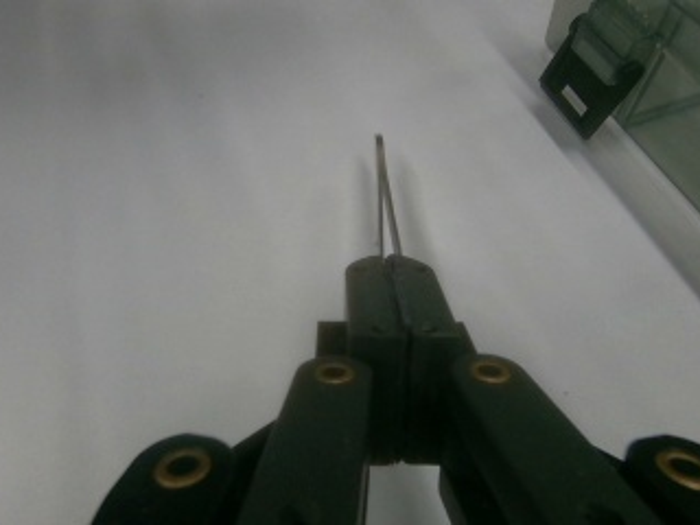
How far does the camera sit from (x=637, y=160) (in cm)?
14.7

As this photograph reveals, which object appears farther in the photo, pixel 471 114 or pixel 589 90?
pixel 471 114

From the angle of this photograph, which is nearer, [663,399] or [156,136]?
[663,399]

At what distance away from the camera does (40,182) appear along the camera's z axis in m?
0.171

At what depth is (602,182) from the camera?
0.478ft

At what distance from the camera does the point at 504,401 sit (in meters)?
0.063

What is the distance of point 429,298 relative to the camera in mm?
89

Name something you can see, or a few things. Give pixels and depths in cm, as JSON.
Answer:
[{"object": "rod", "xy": [386, 197], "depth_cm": 15.0}]

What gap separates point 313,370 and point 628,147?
13.2 cm

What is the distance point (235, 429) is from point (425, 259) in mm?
70

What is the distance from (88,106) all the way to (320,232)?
0.382 ft

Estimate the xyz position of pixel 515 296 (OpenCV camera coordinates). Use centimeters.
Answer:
(4.5, 0.9, 13.1)

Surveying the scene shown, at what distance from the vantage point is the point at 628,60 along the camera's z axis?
126mm

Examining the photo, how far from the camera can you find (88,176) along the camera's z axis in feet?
0.557

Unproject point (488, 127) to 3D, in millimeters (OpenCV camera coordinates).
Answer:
(47, -45, 161)

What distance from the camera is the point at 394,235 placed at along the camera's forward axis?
0.463ft

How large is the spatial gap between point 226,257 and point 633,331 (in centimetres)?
11.6

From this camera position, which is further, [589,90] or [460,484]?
[589,90]
